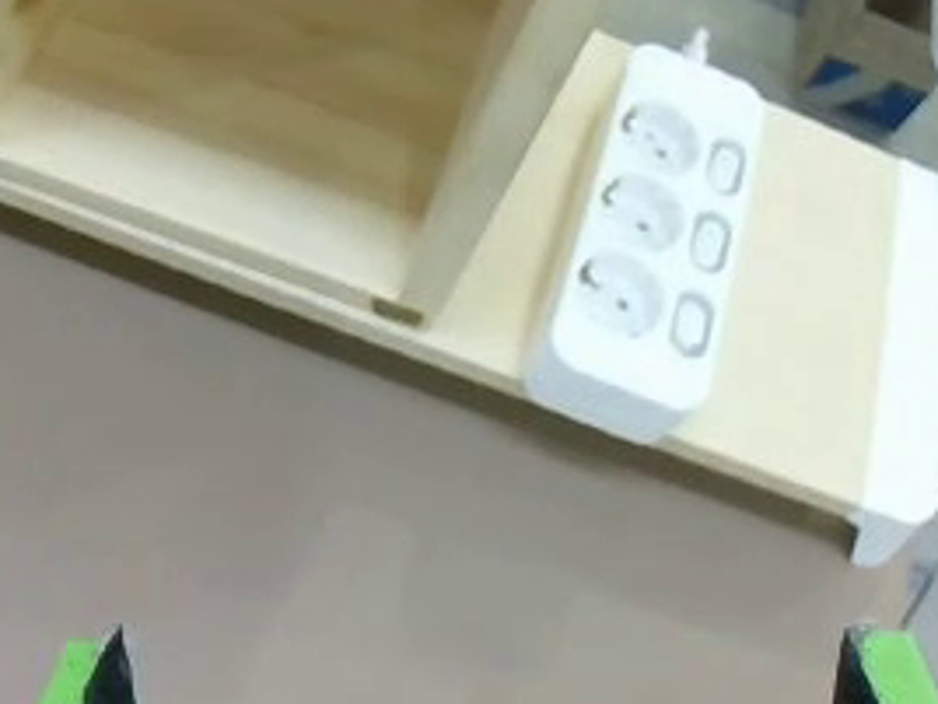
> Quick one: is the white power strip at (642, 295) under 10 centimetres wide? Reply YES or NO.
YES
